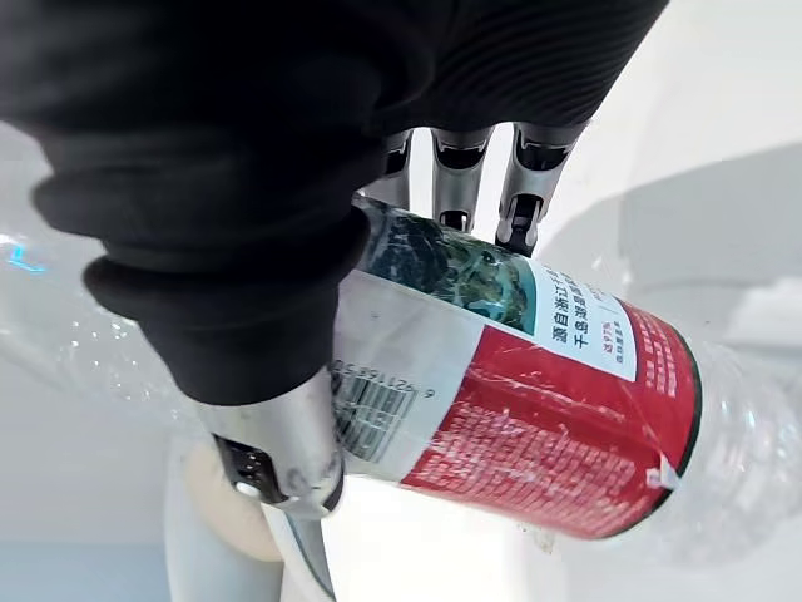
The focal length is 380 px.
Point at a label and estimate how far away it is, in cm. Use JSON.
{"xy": [503, 388], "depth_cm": 8.4}
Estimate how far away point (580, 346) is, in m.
0.090
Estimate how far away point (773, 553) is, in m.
0.110
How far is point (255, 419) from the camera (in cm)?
6.9
